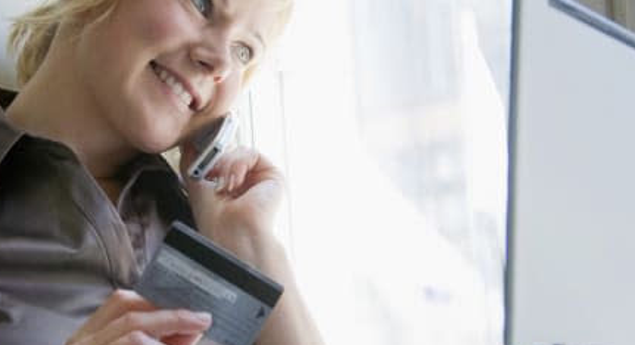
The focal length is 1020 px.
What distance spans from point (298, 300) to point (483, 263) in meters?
0.28

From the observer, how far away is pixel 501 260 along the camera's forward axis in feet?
4.62

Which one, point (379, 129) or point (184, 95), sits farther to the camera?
point (379, 129)

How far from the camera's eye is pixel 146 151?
51.8 inches

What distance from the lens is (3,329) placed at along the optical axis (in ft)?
3.53

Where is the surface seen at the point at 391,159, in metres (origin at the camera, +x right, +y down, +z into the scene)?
(0.11, -0.02, 1.53)

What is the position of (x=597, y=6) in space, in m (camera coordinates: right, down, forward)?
(0.39, -0.23, 1.44)

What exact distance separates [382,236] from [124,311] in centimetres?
66

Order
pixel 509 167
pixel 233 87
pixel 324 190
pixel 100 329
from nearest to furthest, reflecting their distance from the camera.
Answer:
pixel 509 167
pixel 100 329
pixel 233 87
pixel 324 190

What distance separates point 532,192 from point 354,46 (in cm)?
89

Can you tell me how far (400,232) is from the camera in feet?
4.92

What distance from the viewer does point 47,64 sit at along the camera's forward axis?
1.33 m

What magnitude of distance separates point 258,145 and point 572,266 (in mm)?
1028

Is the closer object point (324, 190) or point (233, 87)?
point (233, 87)

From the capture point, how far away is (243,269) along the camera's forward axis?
0.85 metres

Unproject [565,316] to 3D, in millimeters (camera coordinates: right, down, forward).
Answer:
(181, 105, 744)

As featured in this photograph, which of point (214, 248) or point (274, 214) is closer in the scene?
point (214, 248)

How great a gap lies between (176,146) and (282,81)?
1.05ft

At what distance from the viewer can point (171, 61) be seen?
126 cm

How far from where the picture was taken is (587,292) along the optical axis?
0.77 meters

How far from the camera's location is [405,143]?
151 cm

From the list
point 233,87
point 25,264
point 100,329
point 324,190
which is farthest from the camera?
point 324,190

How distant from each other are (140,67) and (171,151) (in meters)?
0.30
